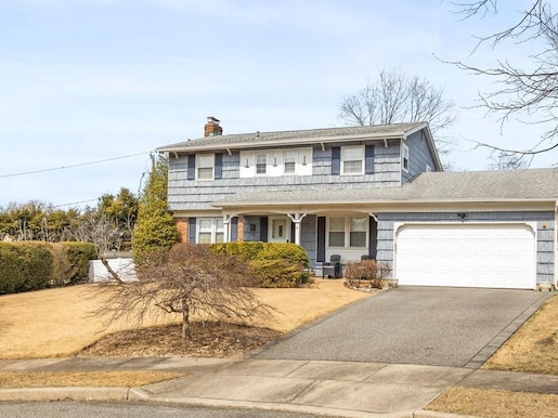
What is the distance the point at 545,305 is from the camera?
50.5 ft

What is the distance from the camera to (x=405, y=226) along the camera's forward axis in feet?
69.3

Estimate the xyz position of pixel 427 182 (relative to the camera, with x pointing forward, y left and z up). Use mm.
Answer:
(23404, -5562, 996)

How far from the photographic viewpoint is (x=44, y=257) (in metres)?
23.1

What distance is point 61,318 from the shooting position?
15.4m

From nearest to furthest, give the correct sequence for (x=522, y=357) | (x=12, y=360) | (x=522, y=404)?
1. (x=522, y=404)
2. (x=522, y=357)
3. (x=12, y=360)

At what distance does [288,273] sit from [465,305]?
6.42 m

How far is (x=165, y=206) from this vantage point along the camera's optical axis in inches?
1049

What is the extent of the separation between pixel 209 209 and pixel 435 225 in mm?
9734

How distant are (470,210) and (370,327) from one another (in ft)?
27.7

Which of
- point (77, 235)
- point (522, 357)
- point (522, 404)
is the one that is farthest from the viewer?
point (77, 235)

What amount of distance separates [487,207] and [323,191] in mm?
6533

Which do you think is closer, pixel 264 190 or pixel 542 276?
pixel 542 276

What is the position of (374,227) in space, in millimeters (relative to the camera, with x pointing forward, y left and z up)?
(23229, -3544, -703)

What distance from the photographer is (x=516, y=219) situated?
769 inches

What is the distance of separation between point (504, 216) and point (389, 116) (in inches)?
949

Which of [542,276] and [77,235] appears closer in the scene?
[542,276]

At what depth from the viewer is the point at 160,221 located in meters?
26.0

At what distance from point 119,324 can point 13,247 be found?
9.08 m

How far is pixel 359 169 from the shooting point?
23.9 meters

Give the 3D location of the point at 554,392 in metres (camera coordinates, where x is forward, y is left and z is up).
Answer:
(7.68, -3.39, -2.26)

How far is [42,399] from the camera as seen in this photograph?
8.57 metres
